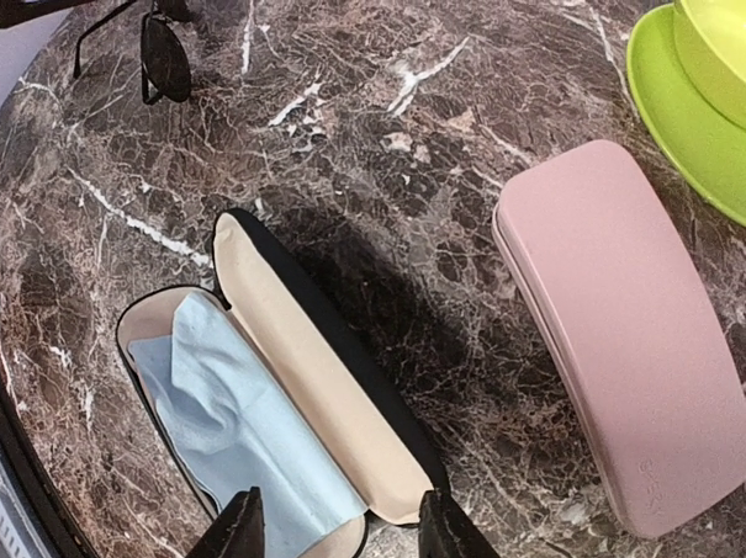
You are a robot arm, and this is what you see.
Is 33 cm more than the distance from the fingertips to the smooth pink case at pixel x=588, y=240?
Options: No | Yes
Yes
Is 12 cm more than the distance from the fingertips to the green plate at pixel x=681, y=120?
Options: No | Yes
No
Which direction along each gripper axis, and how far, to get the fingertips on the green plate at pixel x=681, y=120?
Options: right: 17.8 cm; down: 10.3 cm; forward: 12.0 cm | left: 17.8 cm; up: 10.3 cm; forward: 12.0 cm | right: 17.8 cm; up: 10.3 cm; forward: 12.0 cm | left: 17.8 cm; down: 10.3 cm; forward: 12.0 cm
right: 17.8 cm; up: 10.3 cm; forward: 12.0 cm
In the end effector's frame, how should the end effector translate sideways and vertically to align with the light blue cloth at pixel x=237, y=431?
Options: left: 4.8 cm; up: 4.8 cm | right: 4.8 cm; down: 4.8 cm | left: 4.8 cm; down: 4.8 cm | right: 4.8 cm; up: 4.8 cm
left: 4.8 cm; down: 4.8 cm
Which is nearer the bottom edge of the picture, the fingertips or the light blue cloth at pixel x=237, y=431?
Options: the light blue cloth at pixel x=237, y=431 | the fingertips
the fingertips
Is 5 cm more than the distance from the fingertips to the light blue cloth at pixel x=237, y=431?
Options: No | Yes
No
